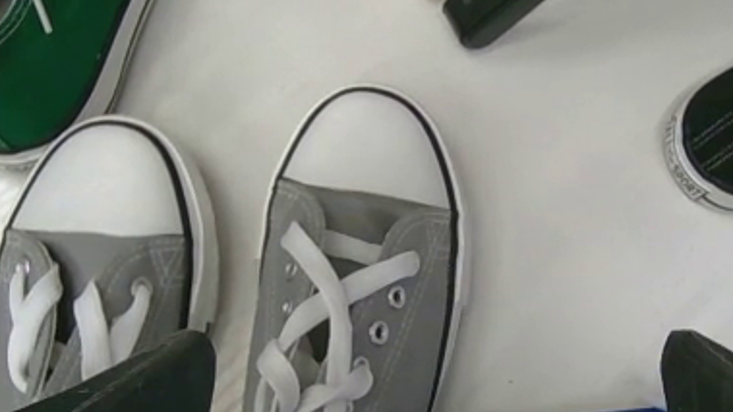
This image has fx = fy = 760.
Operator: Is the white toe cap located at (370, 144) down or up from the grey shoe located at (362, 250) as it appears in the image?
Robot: Up
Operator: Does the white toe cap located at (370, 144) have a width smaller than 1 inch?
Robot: No
